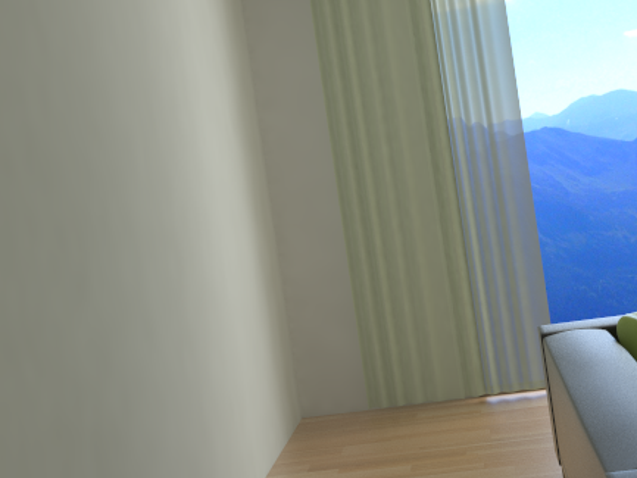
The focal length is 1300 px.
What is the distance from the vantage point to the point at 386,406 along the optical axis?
23.0ft

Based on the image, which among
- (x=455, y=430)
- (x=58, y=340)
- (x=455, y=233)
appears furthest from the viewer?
(x=455, y=233)

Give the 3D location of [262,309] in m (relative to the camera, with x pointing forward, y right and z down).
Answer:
(6.39, -0.27, 0.35)

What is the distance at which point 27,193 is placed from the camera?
10.5 feet

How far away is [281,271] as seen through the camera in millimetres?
7155

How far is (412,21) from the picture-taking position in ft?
22.6

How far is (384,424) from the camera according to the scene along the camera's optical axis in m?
6.69

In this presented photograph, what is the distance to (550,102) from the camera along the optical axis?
13007 millimetres

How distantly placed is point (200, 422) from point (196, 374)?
0.18 m

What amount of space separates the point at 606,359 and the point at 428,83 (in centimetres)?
318

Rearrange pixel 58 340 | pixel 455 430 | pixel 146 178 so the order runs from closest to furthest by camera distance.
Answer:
pixel 58 340
pixel 146 178
pixel 455 430

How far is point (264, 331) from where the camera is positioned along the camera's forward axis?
6350mm

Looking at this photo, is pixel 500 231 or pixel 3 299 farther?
pixel 500 231

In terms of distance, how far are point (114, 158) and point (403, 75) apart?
311 cm

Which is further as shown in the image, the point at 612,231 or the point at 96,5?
the point at 612,231

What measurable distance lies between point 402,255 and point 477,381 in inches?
30.5

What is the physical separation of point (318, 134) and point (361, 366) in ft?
4.23

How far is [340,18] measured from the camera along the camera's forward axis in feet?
22.7

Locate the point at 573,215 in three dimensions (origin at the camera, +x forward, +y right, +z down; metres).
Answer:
(13.06, 2.54, -0.24)

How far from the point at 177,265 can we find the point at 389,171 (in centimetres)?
244

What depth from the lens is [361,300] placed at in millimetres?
7019

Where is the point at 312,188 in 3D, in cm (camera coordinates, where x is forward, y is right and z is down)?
(711, -3, -27)

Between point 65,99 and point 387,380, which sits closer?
point 65,99
